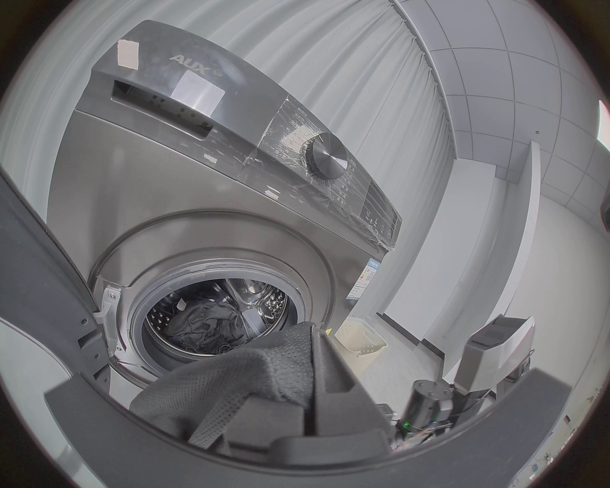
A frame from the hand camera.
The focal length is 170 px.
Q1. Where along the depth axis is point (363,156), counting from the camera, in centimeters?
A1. 92.9 cm

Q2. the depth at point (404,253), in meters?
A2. 1.773 m

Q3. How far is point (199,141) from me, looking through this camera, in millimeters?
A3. 127 mm

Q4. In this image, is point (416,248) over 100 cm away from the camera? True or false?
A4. True

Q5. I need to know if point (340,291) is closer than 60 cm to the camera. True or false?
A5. True

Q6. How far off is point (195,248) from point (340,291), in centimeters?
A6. 29.0 cm

